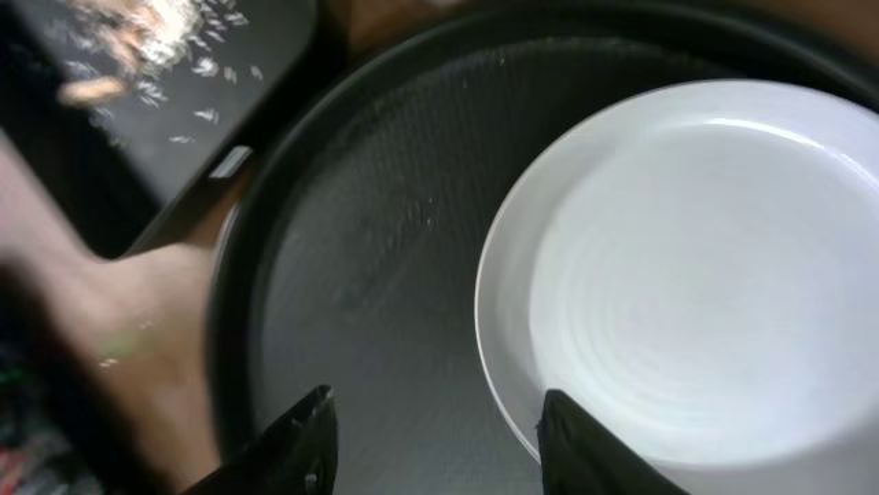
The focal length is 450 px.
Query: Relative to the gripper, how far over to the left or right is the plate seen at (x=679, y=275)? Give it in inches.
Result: 4.3 in right
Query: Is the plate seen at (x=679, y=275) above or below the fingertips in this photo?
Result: above
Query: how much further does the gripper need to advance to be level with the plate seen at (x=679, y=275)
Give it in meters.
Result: 0.104 m
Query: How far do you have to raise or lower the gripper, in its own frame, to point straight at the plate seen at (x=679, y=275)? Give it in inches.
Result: 0.9 in down
